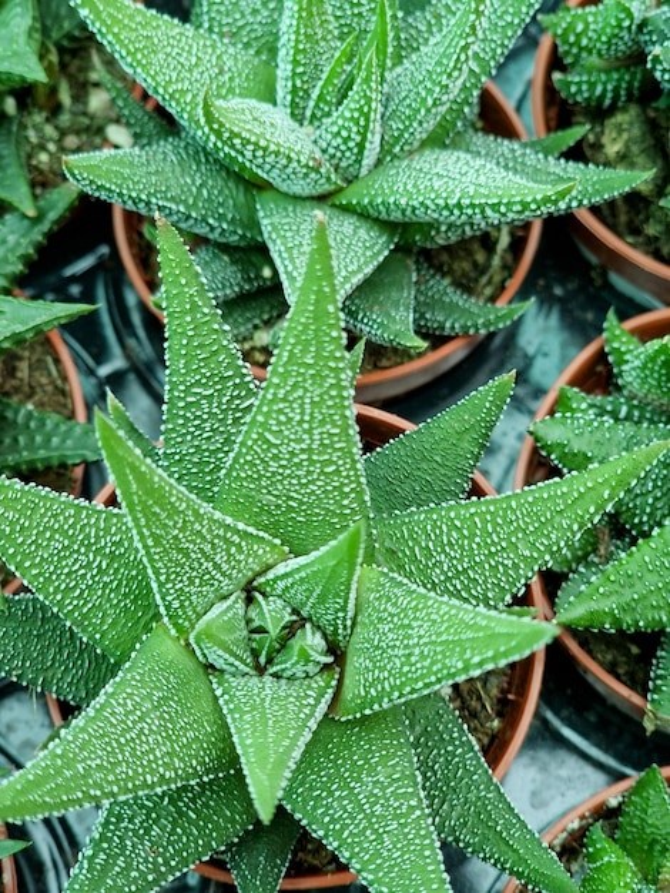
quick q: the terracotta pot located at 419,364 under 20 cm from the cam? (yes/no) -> No.
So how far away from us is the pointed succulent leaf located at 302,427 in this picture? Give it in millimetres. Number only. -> 263
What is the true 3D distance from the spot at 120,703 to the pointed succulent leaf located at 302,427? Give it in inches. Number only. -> 2.1
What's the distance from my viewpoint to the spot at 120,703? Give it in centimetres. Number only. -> 25.5
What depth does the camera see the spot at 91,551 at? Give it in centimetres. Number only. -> 27.5
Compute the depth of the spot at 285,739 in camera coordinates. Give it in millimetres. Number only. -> 253
